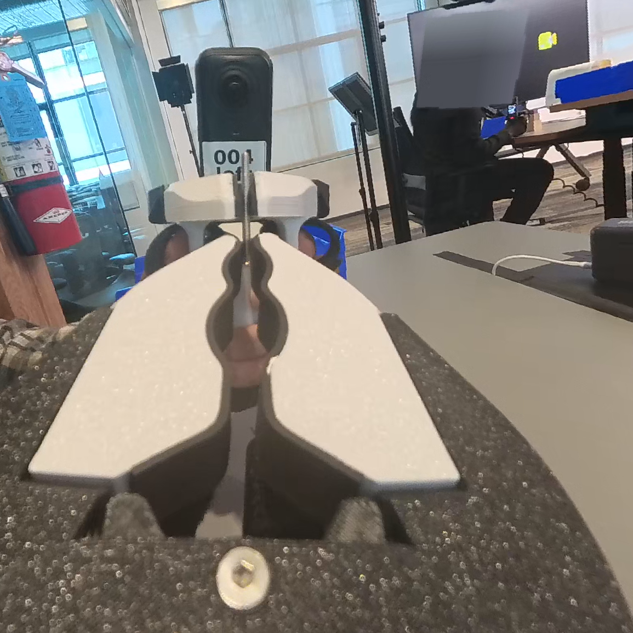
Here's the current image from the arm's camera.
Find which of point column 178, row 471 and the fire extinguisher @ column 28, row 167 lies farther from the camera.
fire extinguisher @ column 28, row 167
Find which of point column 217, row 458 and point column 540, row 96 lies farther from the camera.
point column 540, row 96
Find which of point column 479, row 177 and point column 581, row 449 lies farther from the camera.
point column 479, row 177
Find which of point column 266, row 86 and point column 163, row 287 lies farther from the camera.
point column 266, row 86
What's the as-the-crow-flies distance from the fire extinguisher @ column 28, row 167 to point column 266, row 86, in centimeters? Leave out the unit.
64.6
